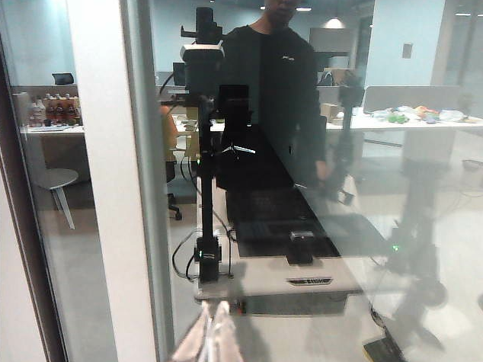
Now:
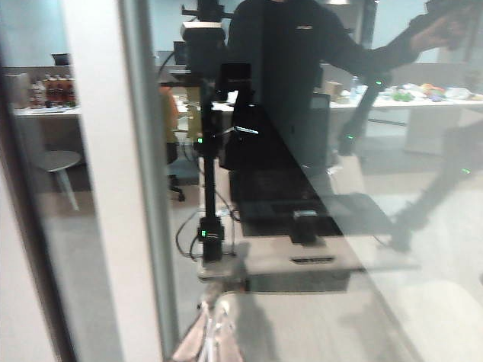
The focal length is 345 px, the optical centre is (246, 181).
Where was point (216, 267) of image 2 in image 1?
[213, 287]
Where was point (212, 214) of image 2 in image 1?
[209, 234]
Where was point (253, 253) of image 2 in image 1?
[250, 274]
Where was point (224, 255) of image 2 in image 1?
[220, 276]
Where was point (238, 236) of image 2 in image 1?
[235, 256]
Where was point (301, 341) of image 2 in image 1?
out of view
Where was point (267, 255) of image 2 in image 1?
[263, 276]
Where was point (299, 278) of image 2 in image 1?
[296, 300]
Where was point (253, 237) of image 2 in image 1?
[250, 257]
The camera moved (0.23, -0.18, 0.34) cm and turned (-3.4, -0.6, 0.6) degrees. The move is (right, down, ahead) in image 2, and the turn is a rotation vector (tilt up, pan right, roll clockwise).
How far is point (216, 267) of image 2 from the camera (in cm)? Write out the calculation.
Same point in image 1: (213, 287)
Lens distortion: small
With the camera's turn undone = (213, 287) rotated by (3.4, 0.6, -0.6) degrees = (218, 265)
Shift in x = 218 - 216 = 2 px, too small to triangulate
Estimated depth: about 107.8 cm
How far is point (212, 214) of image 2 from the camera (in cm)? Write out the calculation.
Same point in image 1: (209, 234)
Lens distortion: small
With the camera's turn undone = (209, 234) rotated by (3.4, 0.6, -0.6) degrees = (213, 214)
Shift in x = 213 - 212 = 1 px, too small to triangulate
Estimated depth: about 104.5 cm
